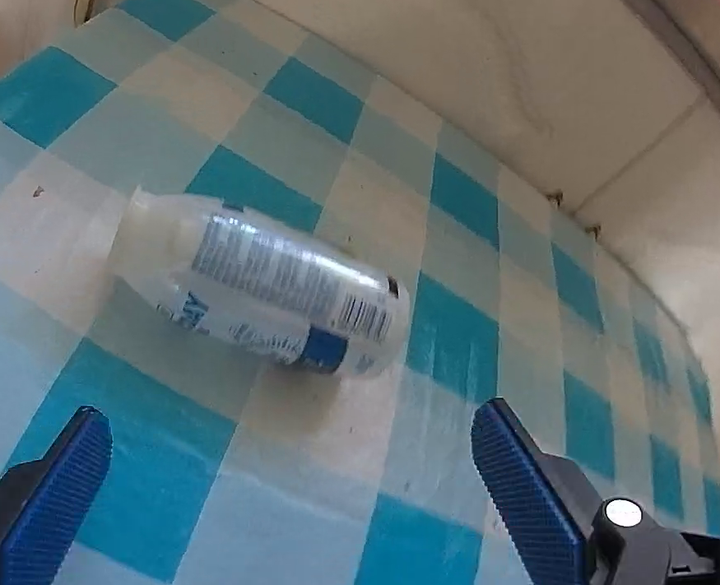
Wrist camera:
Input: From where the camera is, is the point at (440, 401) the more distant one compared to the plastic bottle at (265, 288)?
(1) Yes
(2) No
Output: (1)
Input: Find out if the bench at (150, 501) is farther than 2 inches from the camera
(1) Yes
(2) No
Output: (1)
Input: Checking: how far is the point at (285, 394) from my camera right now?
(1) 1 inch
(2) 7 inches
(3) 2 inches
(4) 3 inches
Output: (2)
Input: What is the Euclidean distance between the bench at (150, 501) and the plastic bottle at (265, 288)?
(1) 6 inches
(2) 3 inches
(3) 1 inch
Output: (2)
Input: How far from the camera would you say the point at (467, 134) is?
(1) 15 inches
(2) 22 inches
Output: (1)
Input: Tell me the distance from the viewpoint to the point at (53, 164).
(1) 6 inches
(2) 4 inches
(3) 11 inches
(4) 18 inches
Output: (1)
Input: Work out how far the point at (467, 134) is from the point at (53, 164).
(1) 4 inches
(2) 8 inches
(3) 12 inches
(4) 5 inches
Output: (3)
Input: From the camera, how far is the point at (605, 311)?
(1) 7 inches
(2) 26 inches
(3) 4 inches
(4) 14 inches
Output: (4)
